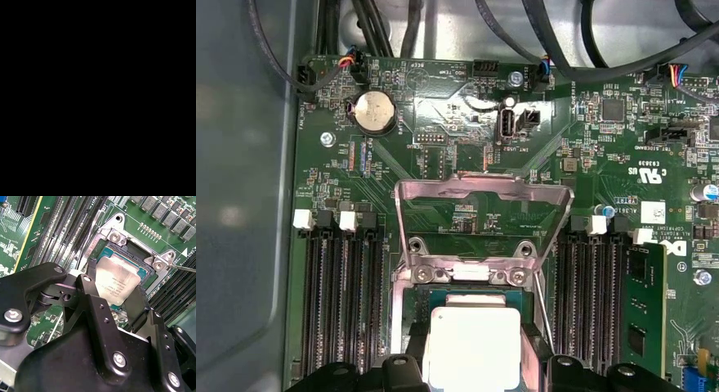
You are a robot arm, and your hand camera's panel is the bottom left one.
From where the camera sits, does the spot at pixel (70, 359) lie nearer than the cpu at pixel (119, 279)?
yes
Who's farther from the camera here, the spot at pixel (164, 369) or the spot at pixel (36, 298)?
the spot at pixel (36, 298)
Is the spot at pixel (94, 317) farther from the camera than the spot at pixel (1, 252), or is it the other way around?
the spot at pixel (1, 252)
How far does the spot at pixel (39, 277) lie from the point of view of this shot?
9.0 centimeters
